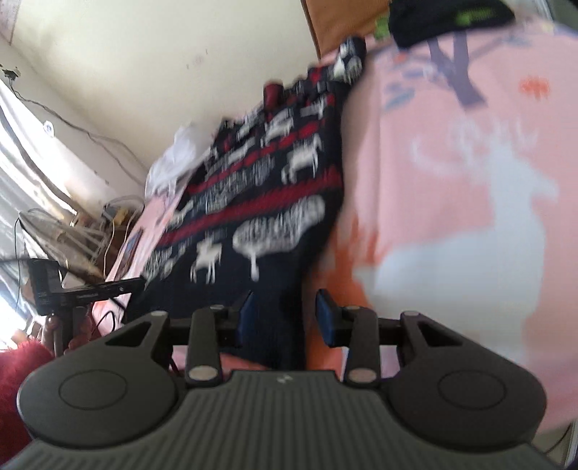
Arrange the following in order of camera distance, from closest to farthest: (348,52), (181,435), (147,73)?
(181,435) → (348,52) → (147,73)

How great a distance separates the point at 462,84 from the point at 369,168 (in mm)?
118

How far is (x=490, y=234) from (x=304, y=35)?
56.1cm

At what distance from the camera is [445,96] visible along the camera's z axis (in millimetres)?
170

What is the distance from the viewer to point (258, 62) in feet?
1.796

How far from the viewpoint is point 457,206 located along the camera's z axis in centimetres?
12.9

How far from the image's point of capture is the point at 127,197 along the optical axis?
933 millimetres

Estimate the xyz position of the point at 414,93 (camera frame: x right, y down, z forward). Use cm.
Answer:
(12.1, -12.6, 20.0)

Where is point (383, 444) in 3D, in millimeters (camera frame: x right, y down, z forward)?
(18, 37, 34)

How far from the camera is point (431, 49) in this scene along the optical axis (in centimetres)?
21.6

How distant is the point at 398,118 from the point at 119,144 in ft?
3.322

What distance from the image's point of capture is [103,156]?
86.8cm

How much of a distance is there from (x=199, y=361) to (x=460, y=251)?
12.8cm

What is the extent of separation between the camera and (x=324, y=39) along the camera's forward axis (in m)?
0.456

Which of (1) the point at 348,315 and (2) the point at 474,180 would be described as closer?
(1) the point at 348,315

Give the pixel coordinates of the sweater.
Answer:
[260,217]

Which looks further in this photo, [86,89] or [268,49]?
[86,89]

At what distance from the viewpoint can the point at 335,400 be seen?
0.047 meters
